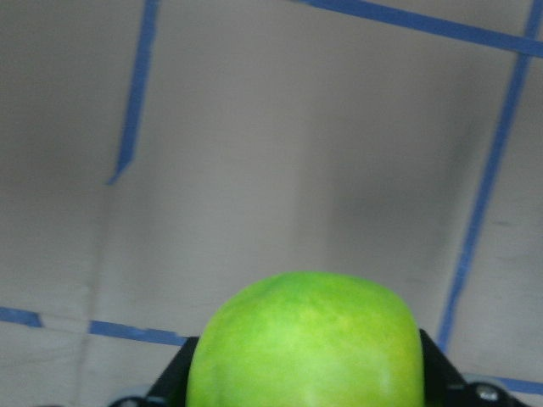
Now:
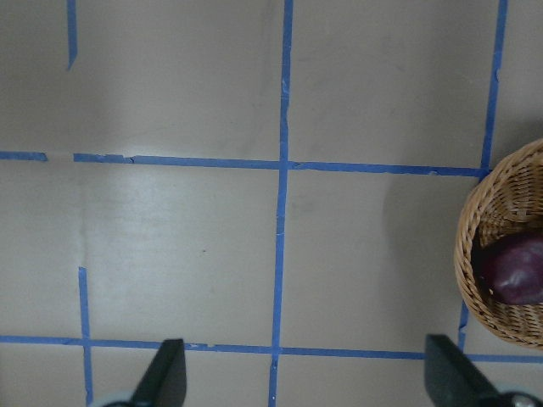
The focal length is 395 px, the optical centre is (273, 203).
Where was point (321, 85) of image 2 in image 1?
[518, 263]
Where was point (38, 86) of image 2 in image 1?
[49, 199]
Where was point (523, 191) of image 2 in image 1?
out of view
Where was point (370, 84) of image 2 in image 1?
out of view
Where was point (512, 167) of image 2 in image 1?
out of view
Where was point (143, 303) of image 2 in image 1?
out of view
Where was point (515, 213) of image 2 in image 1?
out of view
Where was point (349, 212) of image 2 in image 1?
out of view
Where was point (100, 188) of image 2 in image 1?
[130, 379]
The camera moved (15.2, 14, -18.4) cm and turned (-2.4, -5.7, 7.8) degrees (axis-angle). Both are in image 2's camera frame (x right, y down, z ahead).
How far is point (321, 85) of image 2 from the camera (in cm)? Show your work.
Match in image 1: (518, 263)
Lens distortion: small
With the camera's turn undone = (518, 263) rotated by (2.4, 5.7, -7.8) degrees = (580, 211)
Shift in x = 580 − 321 = 259 px
Pixels from centre = 580 − 273 = 307 px
Depth = (focal length × move right − pixels from centre × move ahead) ÷ shift = (395 × 15.2 − 307 × (-18.4)) ÷ 259 = (6004 − (-5648.8)) ÷ 259 = 11652.8 ÷ 259 = 45.0 cm
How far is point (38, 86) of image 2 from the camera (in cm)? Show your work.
Match in image 1: (49, 199)
Lens distortion: small
With the camera's turn undone = (49, 199) rotated by (2.4, 5.7, -7.8) degrees = (99, 209)
Shift in y = 209 − 86 = 123 px
Pixels from centre = 209 − 203 = 6 px
Depth = (focal length × move down − pixels from centre × move ahead) ÷ shift = (395 × 14 − 6 × (-18.4)) ÷ 123 = (5530 − (-110.4)) ÷ 123 = 5640.4 ÷ 123 = 45.9 cm
